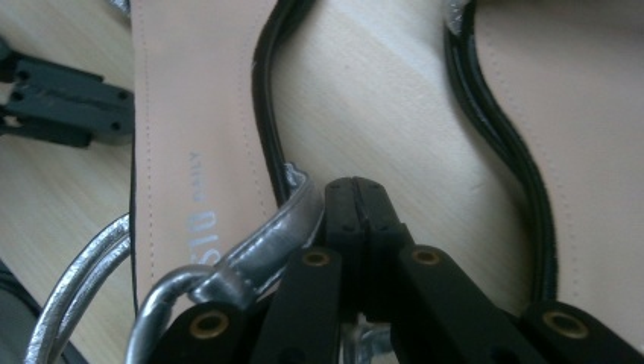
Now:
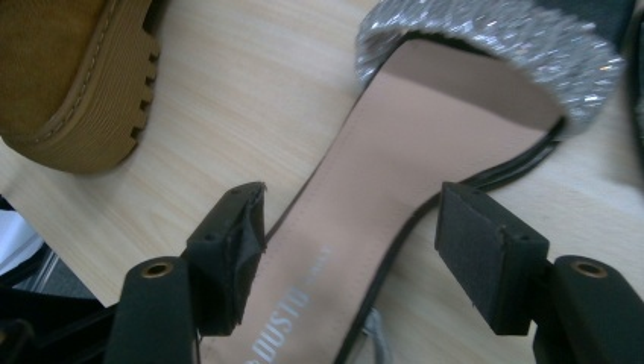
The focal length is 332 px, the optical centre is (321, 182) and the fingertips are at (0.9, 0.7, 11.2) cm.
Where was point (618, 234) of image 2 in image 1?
[405, 93]
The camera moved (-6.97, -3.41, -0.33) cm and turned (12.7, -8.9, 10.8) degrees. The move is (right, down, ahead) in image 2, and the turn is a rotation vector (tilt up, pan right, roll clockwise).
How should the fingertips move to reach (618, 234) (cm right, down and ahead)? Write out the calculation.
Match in image 1: (405, 93)
Lens distortion: small
Corrected for the turn = (405, 93) rotated by (-12.7, 8.9, -10.8) degrees = (446, 147)
Disparity in x = 446 - 618 = -172 px
Pixels from centre = 446 - 321 = 125 px
Depth = (focal length · move right - pixels from centre · move ahead) / disparity = (332 · (-6.97) - 125 · (-0.33)) / (-172) = (-2314.04 - (-41.25)) / (-172) = -2272.79 / (-172) = 13.2 cm
Right of the camera ≈ 12.0 cm
Down from the camera ≈ 2.1 cm
From the fingertips = (right, down, depth) - fingertips = (12.0, 2.1, 13.2) - (0.9, 0.7, 11.2) = (11.1, 1.4, 2.0) cm
Is that point where the fingertips would close? no
